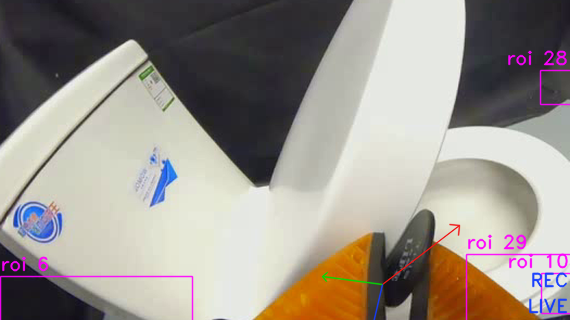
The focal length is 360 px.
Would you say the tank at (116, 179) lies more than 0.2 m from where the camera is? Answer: yes
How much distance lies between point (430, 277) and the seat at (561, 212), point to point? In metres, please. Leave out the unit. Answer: 0.244
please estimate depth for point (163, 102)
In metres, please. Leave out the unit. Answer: 0.423
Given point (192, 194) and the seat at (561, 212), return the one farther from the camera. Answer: point (192, 194)
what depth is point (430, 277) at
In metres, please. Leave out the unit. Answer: 0.106
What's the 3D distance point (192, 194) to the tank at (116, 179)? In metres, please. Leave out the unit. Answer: 0.107
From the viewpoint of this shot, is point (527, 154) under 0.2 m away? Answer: no
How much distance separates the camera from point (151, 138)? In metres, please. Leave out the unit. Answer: 0.384
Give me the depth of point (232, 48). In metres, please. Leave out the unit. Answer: 0.732
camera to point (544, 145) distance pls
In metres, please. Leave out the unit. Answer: 0.307
